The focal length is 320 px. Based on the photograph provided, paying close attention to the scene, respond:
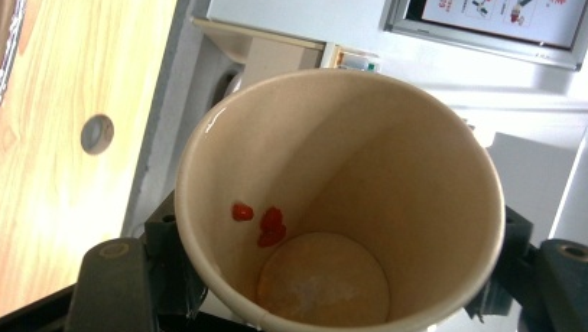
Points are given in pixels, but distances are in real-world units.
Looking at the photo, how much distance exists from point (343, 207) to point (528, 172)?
1.954 metres

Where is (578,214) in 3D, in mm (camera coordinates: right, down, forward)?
(1483, 252, 1632)

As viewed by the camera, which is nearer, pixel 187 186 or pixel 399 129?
pixel 187 186

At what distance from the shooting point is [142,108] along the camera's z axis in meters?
0.429

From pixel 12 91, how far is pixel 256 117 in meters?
0.287

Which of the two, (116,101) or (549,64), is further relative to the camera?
(549,64)

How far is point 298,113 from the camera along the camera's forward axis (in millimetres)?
102

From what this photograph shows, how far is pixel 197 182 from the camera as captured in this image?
0.078 meters

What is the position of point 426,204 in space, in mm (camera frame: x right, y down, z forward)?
(40, 12, 94)

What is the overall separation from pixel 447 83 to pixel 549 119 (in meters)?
0.574

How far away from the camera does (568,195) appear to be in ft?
5.337

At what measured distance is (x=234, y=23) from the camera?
1.490 meters

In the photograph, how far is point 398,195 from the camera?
4.41 inches

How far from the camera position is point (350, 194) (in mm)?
137

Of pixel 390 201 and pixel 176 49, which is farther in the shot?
pixel 176 49

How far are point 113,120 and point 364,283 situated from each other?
0.372 meters

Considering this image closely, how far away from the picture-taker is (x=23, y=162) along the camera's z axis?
11.34 inches

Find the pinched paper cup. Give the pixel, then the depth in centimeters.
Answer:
(341, 202), 14.3 centimeters
